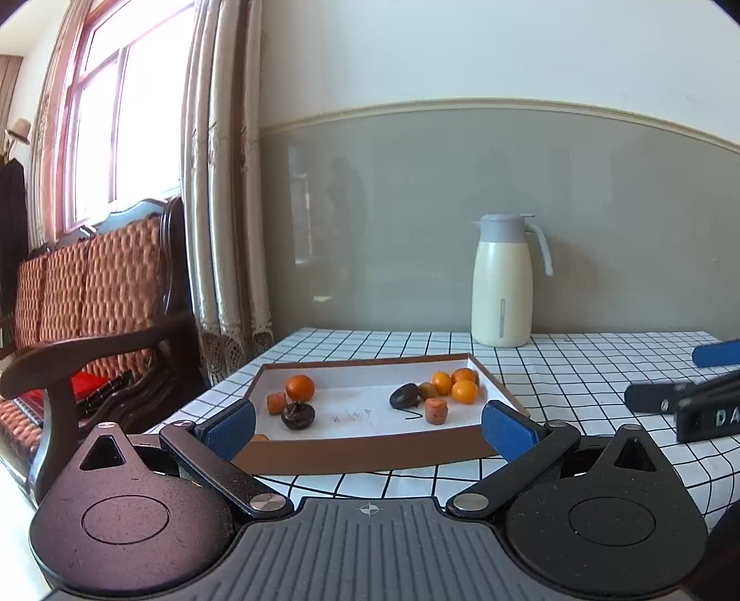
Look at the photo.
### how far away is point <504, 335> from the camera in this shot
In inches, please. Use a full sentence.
From where the picture was taken, point <504, 335> is about 26.8 inches away.

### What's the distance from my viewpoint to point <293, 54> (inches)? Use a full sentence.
Relative to the camera, point <293, 54> sits at a depth of 30.7 inches.

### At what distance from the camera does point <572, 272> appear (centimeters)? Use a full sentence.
In camera coordinates, point <572, 272> has a depth of 73.5 centimeters.

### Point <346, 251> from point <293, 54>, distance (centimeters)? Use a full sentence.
The straight-line distance between point <346, 251> and point <293, 54> is 63.6 centimeters.

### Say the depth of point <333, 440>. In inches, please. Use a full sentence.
Point <333, 440> sits 13.0 inches from the camera.

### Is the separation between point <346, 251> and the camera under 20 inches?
No

